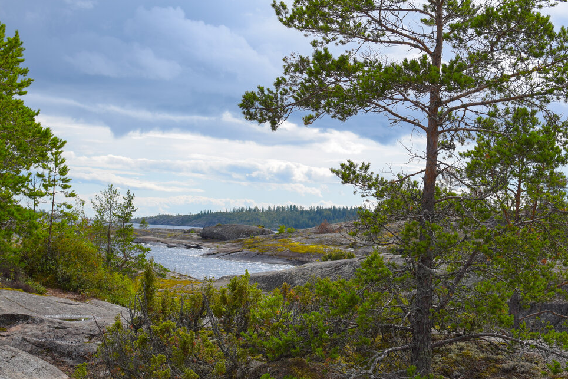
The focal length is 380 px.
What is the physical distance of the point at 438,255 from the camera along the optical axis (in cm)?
707

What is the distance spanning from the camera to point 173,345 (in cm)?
748

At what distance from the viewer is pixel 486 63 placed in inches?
292

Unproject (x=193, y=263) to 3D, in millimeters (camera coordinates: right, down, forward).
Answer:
(-13394, 10938, 56299)

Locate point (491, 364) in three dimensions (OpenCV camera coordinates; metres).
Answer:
(4.08, 3.45, 7.85)

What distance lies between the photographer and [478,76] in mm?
7479

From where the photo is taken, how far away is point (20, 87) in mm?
15340

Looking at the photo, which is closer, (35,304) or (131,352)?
(131,352)

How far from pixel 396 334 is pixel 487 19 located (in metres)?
6.45

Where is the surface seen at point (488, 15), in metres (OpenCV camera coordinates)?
(3.46, -2.95, 6.59)

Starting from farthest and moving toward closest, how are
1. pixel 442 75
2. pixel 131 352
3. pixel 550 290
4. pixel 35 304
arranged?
pixel 35 304 → pixel 550 290 → pixel 131 352 → pixel 442 75

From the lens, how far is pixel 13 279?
15.3 metres

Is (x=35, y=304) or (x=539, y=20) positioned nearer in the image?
(x=539, y=20)

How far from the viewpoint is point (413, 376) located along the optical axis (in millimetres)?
5677

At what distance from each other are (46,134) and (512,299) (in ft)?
60.2

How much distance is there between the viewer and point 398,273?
7.12 m

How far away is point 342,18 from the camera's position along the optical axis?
8.10 metres

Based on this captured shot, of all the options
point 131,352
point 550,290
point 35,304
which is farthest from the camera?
point 35,304

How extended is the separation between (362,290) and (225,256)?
60.1 metres

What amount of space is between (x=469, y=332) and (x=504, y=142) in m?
3.69

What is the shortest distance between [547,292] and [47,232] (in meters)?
19.3

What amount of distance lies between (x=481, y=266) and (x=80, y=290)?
55.2ft
